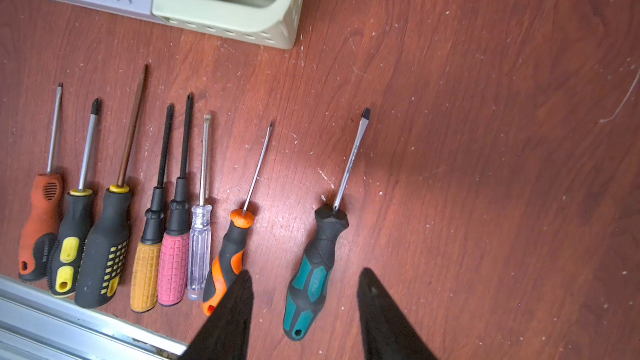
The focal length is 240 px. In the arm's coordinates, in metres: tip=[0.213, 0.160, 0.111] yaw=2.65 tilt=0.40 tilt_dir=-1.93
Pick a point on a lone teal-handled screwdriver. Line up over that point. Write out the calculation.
Lone teal-handled screwdriver: at (323, 237)
Going straight down, the gripper lands at: (318, 211)
Gap right in the image: about 0.004 m
Gap up in the image: about -0.018 m
Image right, in the arm's axes = (cos(yaw), sin(yaw)) = (cos(2.65), sin(2.65)) = (-0.882, 0.472)
Image up, in the arm's axes = (-sin(yaw), cos(yaw)) = (-0.472, -0.882)
Move = gap right * image right + gap up * image up = 0.004 * (-0.882, 0.472) + (-0.018) * (-0.472, -0.882) = (0.005, 0.018) m
Target = tip + move = (0.213, 0.160) + (0.005, 0.018) = (0.218, 0.178) m
Length of the move = sqrt(0.005^2 + 0.018^2) = 0.019 m
Already lined up (within 0.02 m)? 0.019 < 0.02, so yes
